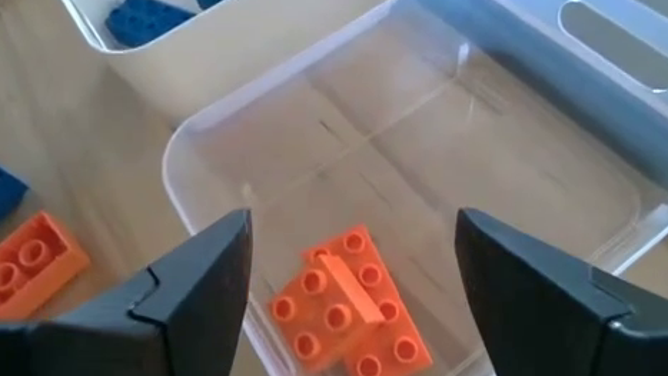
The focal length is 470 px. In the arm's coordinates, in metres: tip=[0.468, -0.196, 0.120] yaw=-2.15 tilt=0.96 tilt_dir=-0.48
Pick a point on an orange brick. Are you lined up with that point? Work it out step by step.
Orange brick: pixel (389, 355)
Going straight down, the gripper lands at: (375, 320)
Offset right in the picture ≈ 0.004 m
Offset up in the picture ≈ -0.010 m
Picture right, in the arm's axes = (cos(yaw), sin(yaw)) = (cos(-2.15), sin(-2.15)) = (-0.547, -0.837)
Picture up, in the arm's axes = (-sin(yaw), cos(yaw)) = (0.837, -0.547)
Move = offset right · picture right + offset up · picture up = 0.004 · (-0.547, -0.837) + (-0.010) · (0.837, -0.547) = (-0.011, 0.002) m
New position = tip + move = (0.468, -0.196) + (-0.011, 0.002) = (0.457, -0.194) m
Length of the move = √((-0.011)² + 0.002²) = 0.011 m
Lined up (within 0.02 m)? 0.011 < 0.02, so yes
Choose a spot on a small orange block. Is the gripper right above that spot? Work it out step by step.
Small orange block: pixel (2, 289)
Going straight down, the gripper lands at: (375, 320)
Offset right in the picture ≈ -0.178 m
Offset up in the picture ≈ 0.021 m
Picture right, in the arm's axes = (cos(yaw), sin(yaw)) = (cos(-2.15), sin(-2.15)) = (-0.547, -0.837)
Picture up, in the arm's axes = (-sin(yaw), cos(yaw)) = (0.837, -0.547)
Move = offset right · picture right + offset up · picture up = -0.178 · (-0.547, -0.837) + 0.021 · (0.837, -0.547) = (0.115, 0.137) m
New position = tip + move = (0.468, -0.196) + (0.115, 0.137) = (0.583, -0.059) m
Length of the move = √(0.115² + 0.137²) = 0.179 m
Lined up (within 0.02 m)? 0.179 ≥ 0.02, so no
